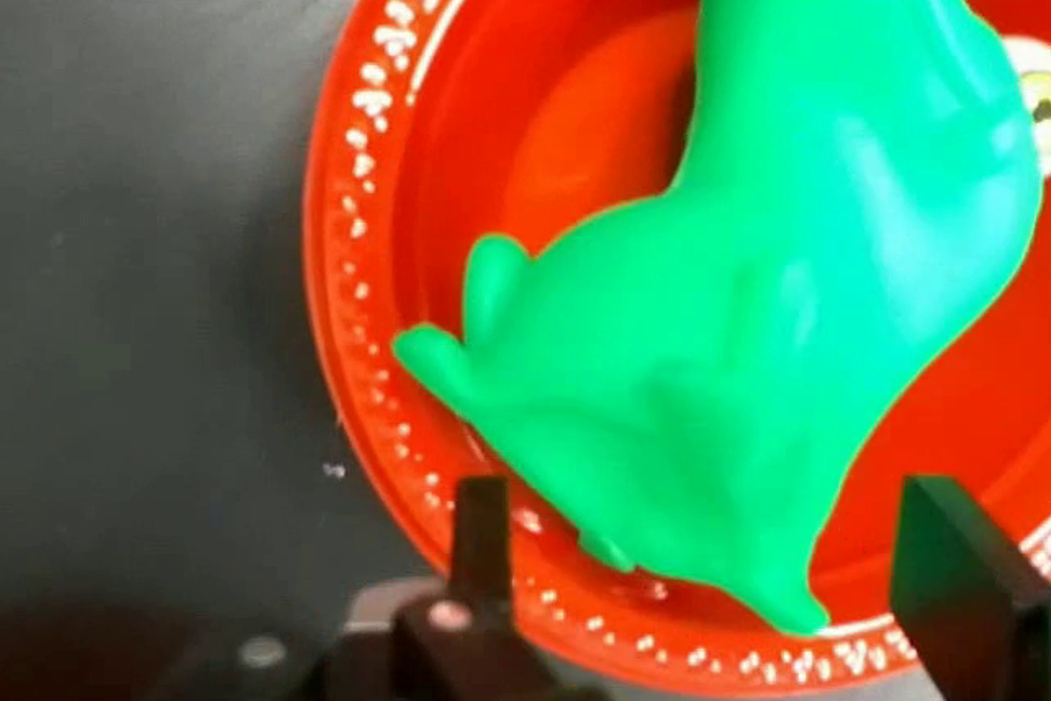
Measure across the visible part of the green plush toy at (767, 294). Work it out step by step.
Real span ~ 10.9 cm
Edge pixels: (574, 526), (989, 28)
Span in pixels = sqrt((989 - 574)**2 + (526 - 28)**2) = 648 px
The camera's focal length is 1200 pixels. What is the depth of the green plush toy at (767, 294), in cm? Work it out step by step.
Distance from the camera = focal length * real span / span in pixels = 1200 * 10.9 / 648 = 20.2 cm
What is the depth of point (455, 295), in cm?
23.8
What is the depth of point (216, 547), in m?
0.265
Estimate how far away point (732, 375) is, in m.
0.191
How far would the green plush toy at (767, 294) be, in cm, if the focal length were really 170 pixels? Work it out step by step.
Distance from the camera = focal length * real span / span in pixels = 170 * 10.9 / 648 = 2.9 cm
